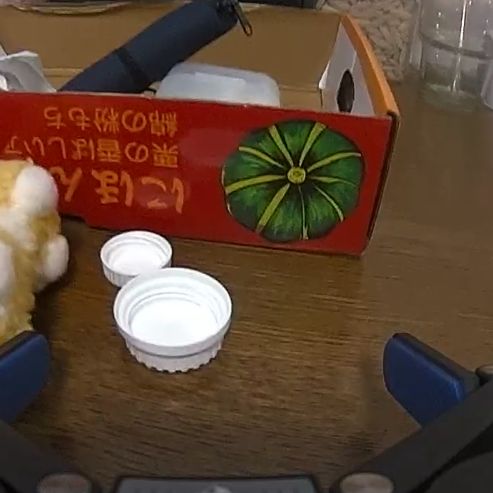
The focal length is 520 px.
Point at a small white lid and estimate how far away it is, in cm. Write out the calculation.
Pixel: (134, 253)
Opposite edges: (103, 268), (166, 239)
Size in the image = √((166 - 103)² + (268 - 239)²) = 69 px
Physical size ≈ 3.1 cm
Distance = focal length × physical size / size in the image = 520 × 3.1 / 69 = 23.4 cm
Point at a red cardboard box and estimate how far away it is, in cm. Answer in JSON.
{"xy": [295, 175], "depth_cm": 21.4}
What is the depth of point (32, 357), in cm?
12.1
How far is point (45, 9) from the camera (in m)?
0.413
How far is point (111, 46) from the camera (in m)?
0.428
